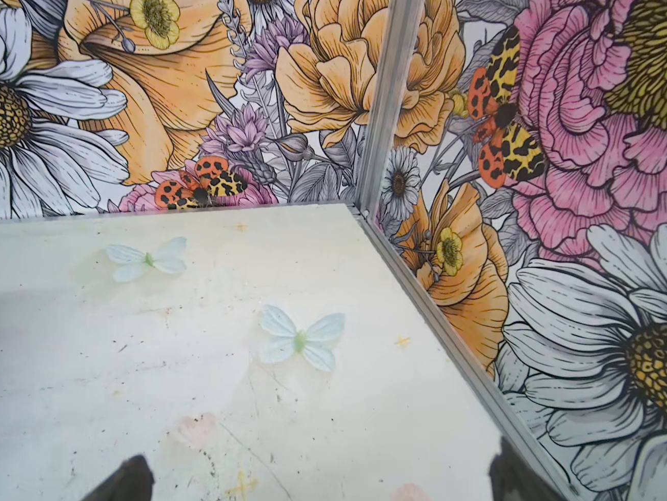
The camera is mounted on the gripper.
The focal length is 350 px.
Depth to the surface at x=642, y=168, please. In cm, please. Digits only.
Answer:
28.4
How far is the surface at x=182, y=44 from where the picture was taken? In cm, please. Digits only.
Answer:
47.3
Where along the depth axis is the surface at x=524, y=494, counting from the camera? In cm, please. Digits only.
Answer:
7.5
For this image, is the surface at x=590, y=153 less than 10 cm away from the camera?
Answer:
No
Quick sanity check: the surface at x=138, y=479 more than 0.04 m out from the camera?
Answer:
Yes
